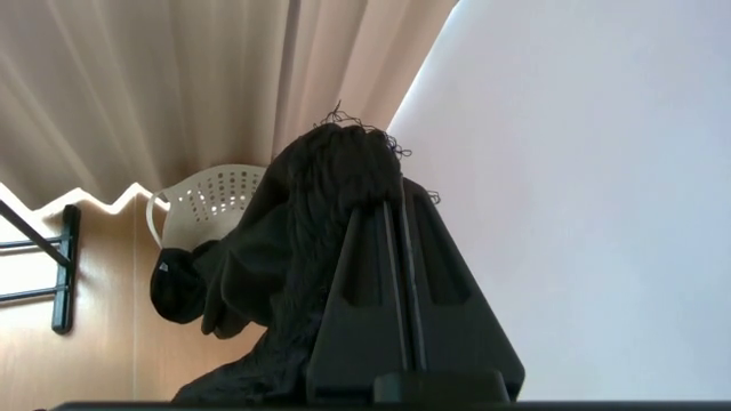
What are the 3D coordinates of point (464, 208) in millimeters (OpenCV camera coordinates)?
(227, 8, 834)

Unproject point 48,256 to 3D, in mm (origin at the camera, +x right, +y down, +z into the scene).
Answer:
(-844, 138, 974)

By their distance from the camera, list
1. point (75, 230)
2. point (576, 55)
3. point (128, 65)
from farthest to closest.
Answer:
1. point (75, 230)
2. point (128, 65)
3. point (576, 55)

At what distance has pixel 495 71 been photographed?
65.8 cm

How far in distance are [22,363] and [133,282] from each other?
0.949ft

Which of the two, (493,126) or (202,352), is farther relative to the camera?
(202,352)

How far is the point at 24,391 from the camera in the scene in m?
0.88

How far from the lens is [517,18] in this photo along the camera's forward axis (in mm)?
590

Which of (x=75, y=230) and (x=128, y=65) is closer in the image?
(x=128, y=65)

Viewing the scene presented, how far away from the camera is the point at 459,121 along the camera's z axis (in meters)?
0.77

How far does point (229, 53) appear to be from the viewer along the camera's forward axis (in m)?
0.79

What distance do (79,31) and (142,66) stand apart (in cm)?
11.8

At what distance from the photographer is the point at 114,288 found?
3.321 ft

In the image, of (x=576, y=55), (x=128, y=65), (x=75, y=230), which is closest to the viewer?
(x=576, y=55)

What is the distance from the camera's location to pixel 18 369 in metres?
0.89

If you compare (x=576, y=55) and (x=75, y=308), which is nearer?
(x=576, y=55)

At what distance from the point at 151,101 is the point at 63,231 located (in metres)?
0.50

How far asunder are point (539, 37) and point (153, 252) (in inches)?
43.41

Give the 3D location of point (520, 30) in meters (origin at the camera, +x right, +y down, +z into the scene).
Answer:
(0.254, -0.283, 0.593)

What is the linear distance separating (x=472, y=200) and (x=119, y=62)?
785mm

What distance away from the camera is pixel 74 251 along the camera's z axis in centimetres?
101.0

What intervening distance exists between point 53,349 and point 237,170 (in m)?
0.65

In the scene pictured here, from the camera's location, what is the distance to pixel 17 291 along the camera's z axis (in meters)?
0.94
